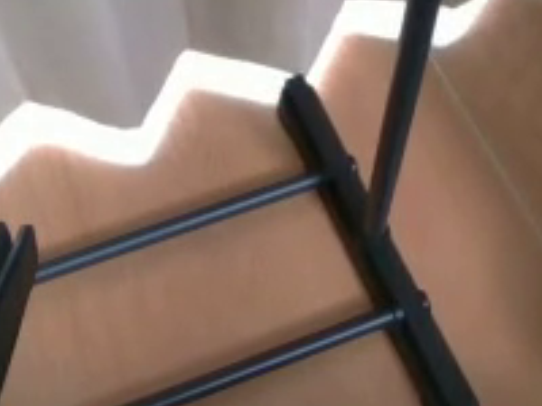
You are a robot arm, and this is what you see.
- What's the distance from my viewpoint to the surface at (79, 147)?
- The camera is separated from the surface at (79, 147) by 95.8 centimetres.
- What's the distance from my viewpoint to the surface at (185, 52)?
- The camera is separated from the surface at (185, 52) by 100.0 centimetres.
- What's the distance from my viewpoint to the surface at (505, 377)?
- The camera is separated from the surface at (505, 377) by 82.3 centimetres.
